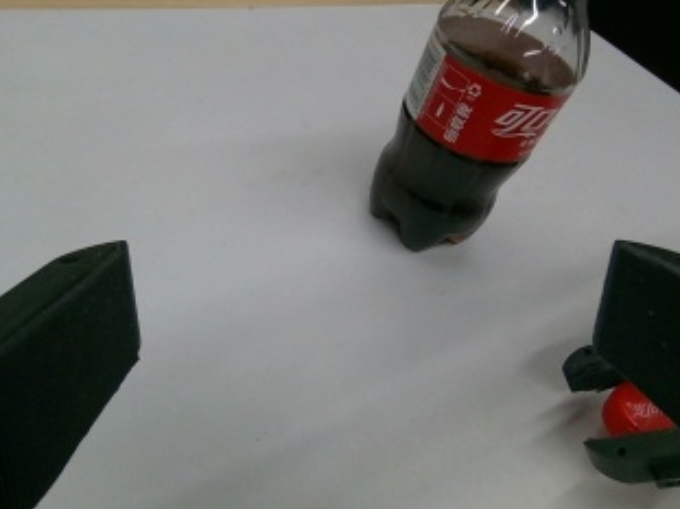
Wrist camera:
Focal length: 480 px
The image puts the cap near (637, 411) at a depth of 191 mm.
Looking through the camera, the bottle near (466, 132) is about 189 mm away.
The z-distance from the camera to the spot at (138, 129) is 255 mm.
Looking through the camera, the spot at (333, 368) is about 197 mm away.
